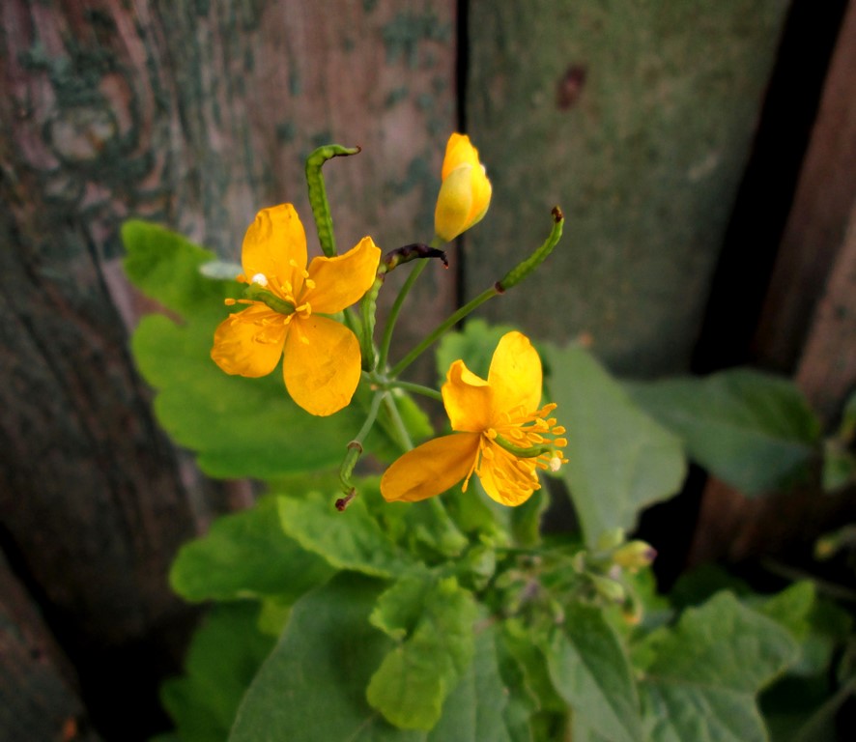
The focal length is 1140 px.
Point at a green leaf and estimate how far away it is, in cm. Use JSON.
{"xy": [218, 396], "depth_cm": 15.2}
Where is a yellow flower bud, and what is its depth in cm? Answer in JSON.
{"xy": [461, 189], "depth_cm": 11.7}
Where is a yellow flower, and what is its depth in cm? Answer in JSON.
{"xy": [296, 312], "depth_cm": 11.8}
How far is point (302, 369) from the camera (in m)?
0.116
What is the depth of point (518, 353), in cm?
11.7
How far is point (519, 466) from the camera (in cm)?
12.0
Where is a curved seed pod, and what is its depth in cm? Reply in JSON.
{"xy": [322, 193], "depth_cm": 10.9}
